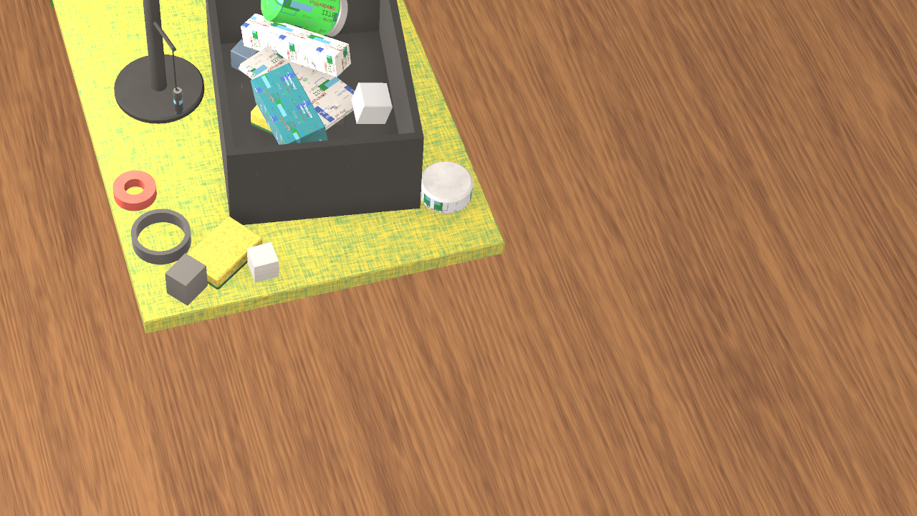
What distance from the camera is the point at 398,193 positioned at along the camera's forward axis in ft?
10.840

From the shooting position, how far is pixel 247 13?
3487mm

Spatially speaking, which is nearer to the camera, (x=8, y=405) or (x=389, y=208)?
(x=389, y=208)

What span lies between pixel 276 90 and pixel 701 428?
54.84 inches

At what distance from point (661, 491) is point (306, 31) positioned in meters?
1.306

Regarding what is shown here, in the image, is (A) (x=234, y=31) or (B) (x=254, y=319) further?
(B) (x=254, y=319)

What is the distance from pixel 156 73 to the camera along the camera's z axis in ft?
11.202

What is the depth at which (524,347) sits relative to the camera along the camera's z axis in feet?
14.263

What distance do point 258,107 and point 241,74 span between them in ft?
0.656

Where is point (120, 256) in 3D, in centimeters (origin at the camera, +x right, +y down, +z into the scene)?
(-71.1, -0.4, 444.2)

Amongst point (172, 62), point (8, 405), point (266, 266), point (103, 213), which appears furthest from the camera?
point (103, 213)

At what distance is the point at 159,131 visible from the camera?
11.202 feet

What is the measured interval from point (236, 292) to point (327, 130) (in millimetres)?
354

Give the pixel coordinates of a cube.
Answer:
[263, 262]

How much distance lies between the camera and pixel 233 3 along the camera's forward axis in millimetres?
3464

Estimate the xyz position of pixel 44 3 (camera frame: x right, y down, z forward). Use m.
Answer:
(-0.958, -0.587, 4.877)

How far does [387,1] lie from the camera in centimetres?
340.0

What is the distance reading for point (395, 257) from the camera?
3.280 meters
